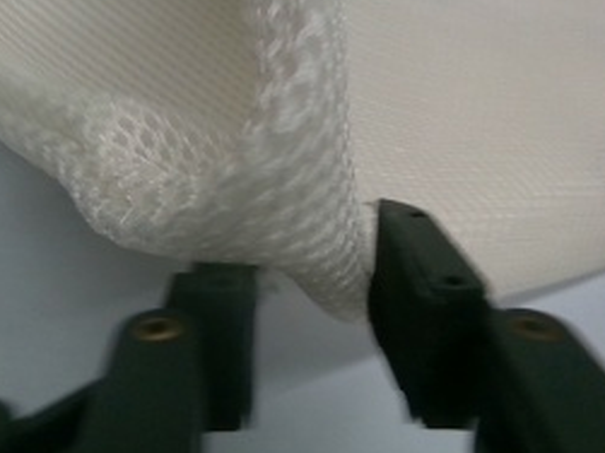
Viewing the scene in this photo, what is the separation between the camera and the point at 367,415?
0.150m

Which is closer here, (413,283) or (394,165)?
(413,283)

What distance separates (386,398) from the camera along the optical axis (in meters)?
0.154

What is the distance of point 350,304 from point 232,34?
0.095m

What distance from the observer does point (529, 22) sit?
24.3 centimetres

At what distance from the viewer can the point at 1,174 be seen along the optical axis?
0.422 ft

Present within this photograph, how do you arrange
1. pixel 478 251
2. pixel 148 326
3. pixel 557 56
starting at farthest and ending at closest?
1. pixel 557 56
2. pixel 478 251
3. pixel 148 326

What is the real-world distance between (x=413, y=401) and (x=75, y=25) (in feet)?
0.416

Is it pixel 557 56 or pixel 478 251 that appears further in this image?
pixel 557 56

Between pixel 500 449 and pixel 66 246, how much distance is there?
108mm

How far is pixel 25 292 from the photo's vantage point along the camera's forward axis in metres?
0.122

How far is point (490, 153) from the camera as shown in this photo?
0.644 ft

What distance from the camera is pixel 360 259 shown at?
0.094 metres

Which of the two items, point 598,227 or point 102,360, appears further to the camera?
point 598,227

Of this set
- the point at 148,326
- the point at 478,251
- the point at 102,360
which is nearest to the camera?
the point at 148,326

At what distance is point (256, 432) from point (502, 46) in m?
0.187

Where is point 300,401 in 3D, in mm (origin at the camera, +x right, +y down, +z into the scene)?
(-1, 47, 142)

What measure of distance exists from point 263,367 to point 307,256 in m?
0.063

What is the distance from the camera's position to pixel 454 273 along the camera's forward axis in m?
0.077

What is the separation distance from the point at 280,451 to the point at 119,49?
0.115 meters

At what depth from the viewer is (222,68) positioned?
0.147m

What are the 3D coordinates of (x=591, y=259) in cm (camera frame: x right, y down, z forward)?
(10.7, 1.2, 20.3)

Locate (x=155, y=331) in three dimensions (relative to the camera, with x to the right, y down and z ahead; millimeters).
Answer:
(-20, 14, 71)
